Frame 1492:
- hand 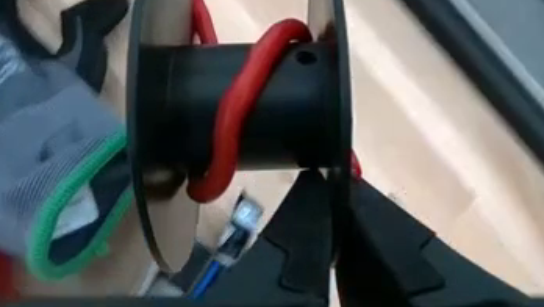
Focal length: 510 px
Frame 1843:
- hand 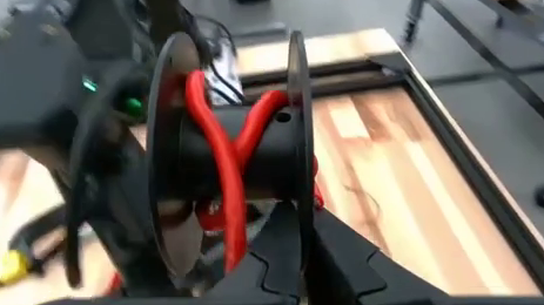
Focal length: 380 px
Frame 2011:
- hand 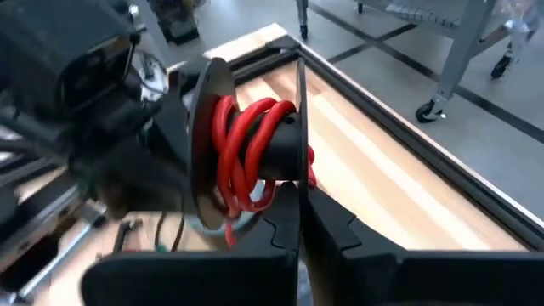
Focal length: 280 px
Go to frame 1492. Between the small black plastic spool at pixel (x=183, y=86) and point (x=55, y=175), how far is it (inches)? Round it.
4
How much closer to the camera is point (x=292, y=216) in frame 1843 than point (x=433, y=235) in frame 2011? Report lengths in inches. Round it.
9
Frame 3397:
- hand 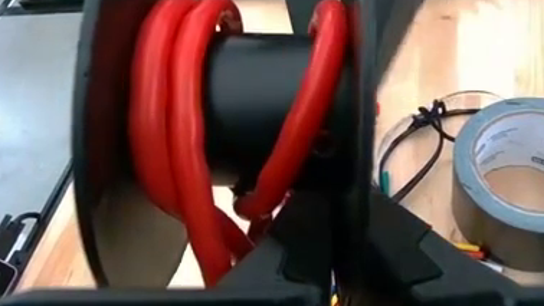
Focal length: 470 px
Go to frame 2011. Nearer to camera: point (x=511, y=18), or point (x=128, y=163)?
point (x=128, y=163)
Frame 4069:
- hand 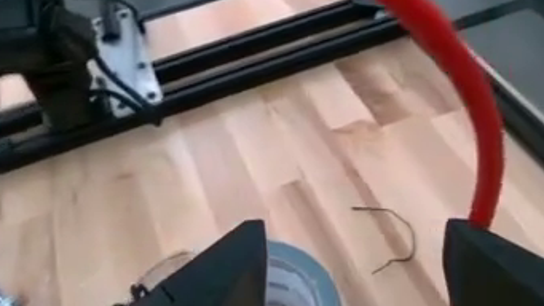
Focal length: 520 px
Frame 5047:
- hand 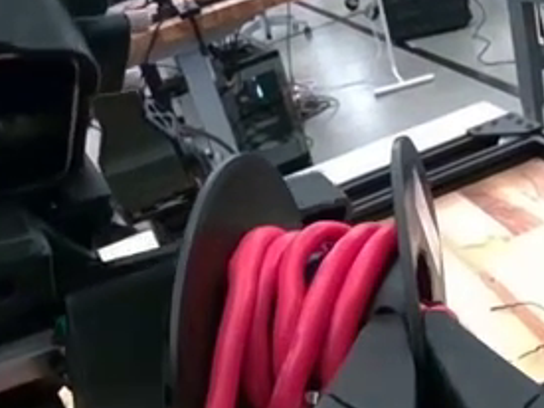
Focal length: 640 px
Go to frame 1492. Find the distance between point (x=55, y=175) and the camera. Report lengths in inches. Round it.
7
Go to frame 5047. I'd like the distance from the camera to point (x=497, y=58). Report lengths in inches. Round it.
130
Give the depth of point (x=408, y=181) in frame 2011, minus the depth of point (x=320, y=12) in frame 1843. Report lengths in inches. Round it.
-82
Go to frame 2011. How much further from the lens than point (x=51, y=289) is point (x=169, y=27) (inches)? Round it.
78
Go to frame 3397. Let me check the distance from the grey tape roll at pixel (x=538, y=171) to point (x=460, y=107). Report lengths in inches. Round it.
4
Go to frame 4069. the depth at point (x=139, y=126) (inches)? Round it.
21
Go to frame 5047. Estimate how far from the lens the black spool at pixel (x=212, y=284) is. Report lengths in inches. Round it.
5
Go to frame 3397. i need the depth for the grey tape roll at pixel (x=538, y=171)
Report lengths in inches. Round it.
15
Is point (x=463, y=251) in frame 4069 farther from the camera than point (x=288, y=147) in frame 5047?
No.
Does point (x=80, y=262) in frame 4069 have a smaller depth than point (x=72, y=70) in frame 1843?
No.
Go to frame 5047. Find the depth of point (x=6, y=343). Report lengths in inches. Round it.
6
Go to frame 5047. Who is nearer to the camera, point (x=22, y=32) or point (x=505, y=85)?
point (x=22, y=32)
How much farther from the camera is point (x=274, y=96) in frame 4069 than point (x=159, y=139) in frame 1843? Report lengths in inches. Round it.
17
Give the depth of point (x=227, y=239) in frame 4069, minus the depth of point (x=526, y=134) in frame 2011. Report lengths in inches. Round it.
-47
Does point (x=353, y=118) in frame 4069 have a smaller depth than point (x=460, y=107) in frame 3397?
No.
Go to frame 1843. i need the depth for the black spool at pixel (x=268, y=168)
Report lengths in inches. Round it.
4
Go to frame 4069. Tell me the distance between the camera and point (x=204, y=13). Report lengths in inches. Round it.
26
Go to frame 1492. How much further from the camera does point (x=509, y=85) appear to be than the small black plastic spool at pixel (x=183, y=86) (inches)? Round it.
9
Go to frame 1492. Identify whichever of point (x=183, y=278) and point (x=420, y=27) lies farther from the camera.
point (x=420, y=27)
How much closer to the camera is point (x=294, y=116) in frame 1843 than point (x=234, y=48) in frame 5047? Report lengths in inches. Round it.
96
